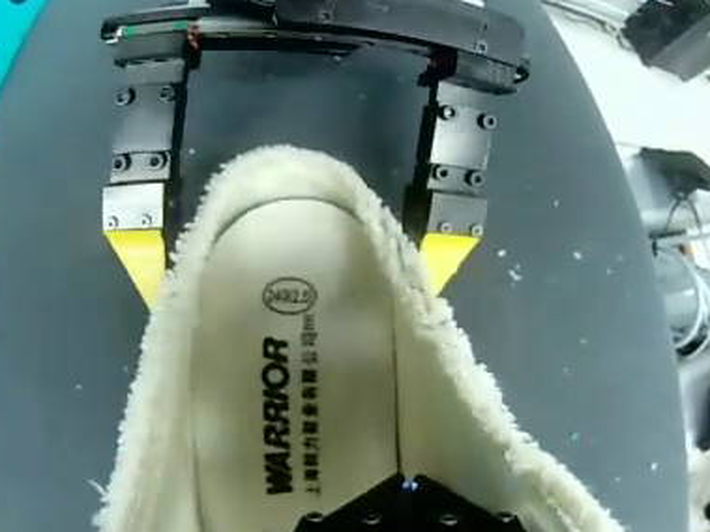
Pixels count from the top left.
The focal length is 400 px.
Question: Work out which of the insole at (295, 422) and the spot at (409, 12) is closer to the camera.
Answer: The spot at (409, 12)

Question: Tell me how far into the scene the spot at (371, 88) sits, measured from the camera.
Answer: About 18.5 centimetres

Question: Judge whether the spot at (422, 354) lies more than 19 centimetres away from the camera. Answer yes or no.
Answer: No

Question: Estimate how far from the lens the spot at (257, 394) is.
Answer: About 11.9 centimetres

